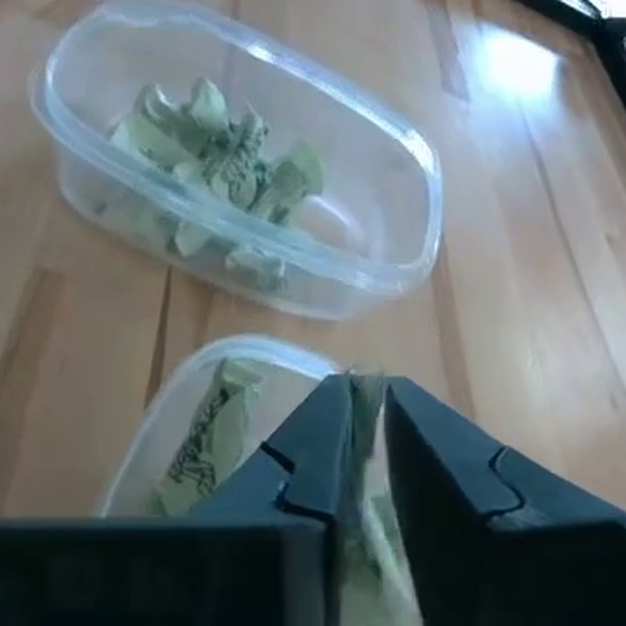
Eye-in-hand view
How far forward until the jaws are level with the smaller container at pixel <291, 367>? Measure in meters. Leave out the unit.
0.034
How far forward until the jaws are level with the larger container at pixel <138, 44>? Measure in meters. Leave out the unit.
0.139
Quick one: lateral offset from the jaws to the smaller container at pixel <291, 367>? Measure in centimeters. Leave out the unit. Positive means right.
-2.0
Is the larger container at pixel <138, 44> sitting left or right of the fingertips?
left
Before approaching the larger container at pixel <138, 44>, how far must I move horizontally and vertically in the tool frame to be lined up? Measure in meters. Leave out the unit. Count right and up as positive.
[-0.082, 0.075]
